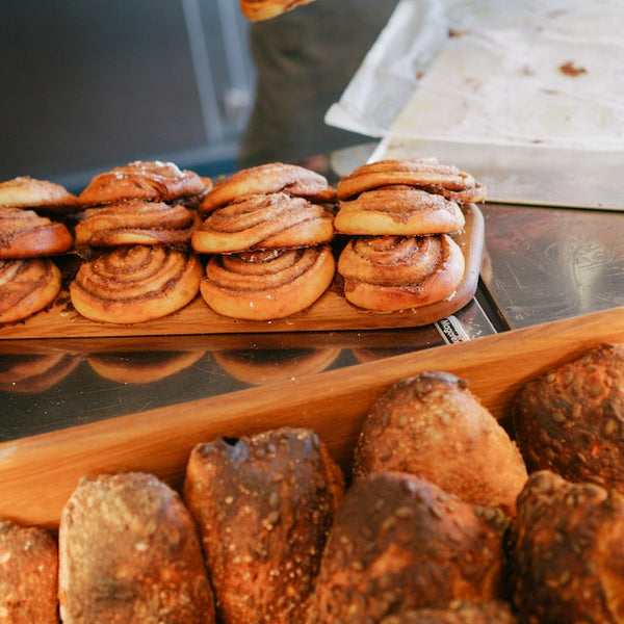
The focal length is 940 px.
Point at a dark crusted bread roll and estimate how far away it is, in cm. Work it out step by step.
Pixel: (441, 440)
Endpoints: (370, 411), (526, 477)
Apparent size = √((526 − 370)² + (477 − 411)²) = 169 px
Actual size ≈ 9.0 cm
Distance = focal length × actual size ÷ apparent size = 940 × 9.0 ÷ 169 = 50.1 cm
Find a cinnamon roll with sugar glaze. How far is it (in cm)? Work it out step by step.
Pixel: (264, 225)
Endpoints: (193, 232), (333, 217)
Apparent size = √((333 − 193)² + (232 − 217)²) = 141 px
Actual size ≈ 9.5 cm
Distance = focal length × actual size ÷ apparent size = 940 × 9.5 ÷ 141 = 63.3 cm
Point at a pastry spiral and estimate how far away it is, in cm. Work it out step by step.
Pixel: (413, 177)
Endpoints: (341, 178), (485, 188)
Apparent size = √((485 − 341)² + (188 − 178)²) = 144 px
Actual size ≈ 10.2 cm
Distance = focal length × actual size ÷ apparent size = 940 × 10.2 ÷ 144 = 66.6 cm
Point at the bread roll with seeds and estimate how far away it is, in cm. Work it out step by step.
Pixel: (406, 551)
Endpoints: (320, 570), (505, 526)
Apparent size = √((505 − 320)² + (570 − 526)²) = 190 px
Actual size ≈ 9.2 cm
Distance = focal length × actual size ÷ apparent size = 940 × 9.2 ÷ 190 = 45.5 cm
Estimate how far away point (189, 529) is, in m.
0.482
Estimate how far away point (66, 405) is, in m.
0.600
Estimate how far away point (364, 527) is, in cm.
45.8
